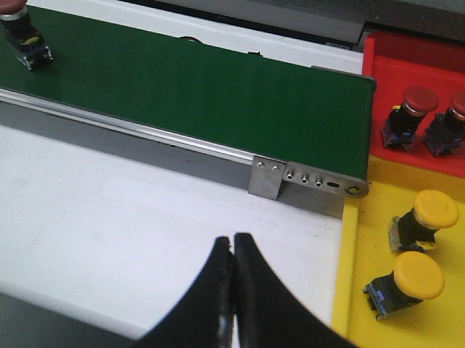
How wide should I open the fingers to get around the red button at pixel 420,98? About 3.6 centimeters.
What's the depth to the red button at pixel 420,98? About 39.3 centimeters.
